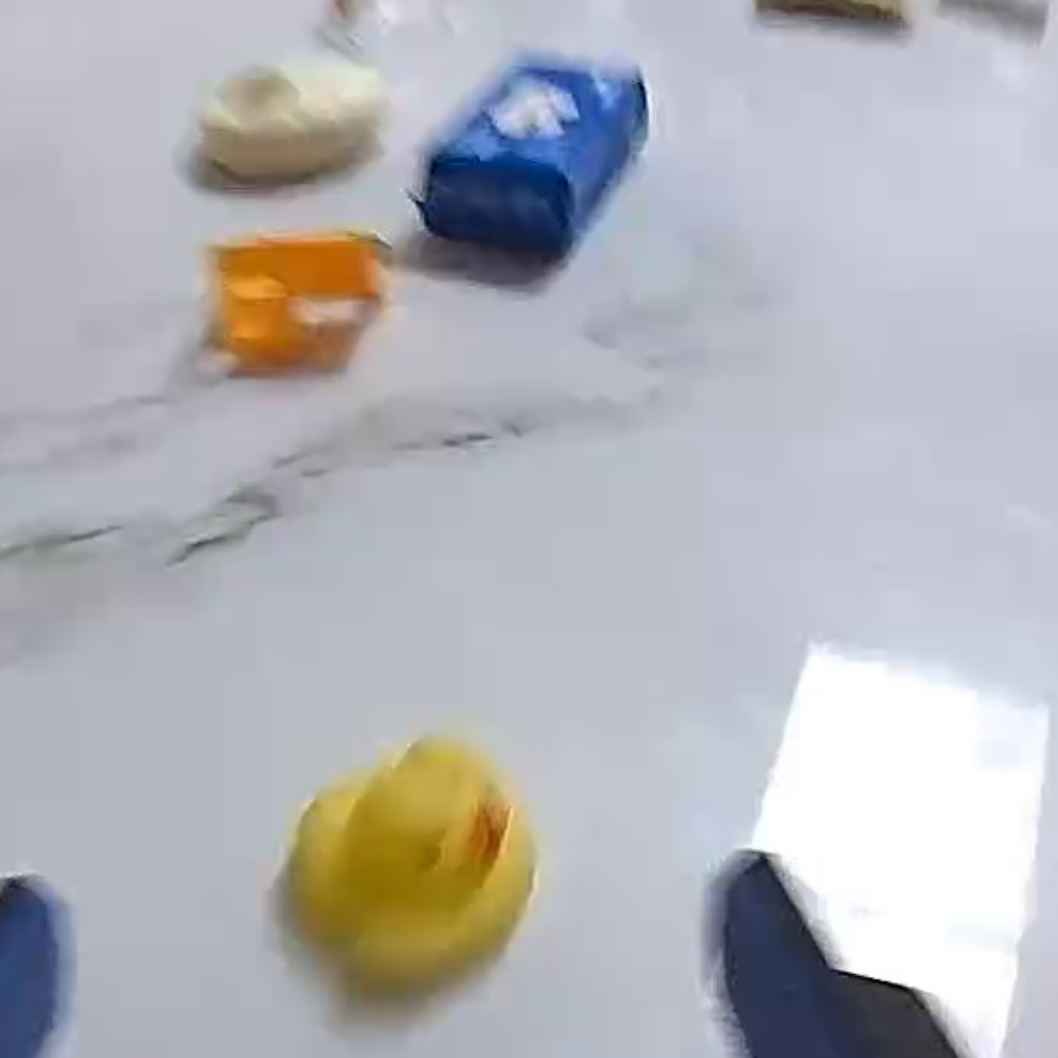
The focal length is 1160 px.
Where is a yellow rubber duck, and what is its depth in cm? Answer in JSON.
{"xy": [417, 861], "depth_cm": 16.4}
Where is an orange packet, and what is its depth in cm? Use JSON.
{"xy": [299, 299], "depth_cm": 27.6}
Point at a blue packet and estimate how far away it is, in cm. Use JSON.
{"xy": [539, 154], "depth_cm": 28.2}
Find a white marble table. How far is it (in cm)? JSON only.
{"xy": [942, 426], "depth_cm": 24.2}
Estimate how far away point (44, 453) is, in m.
0.256
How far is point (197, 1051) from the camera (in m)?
0.162
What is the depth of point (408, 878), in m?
0.164
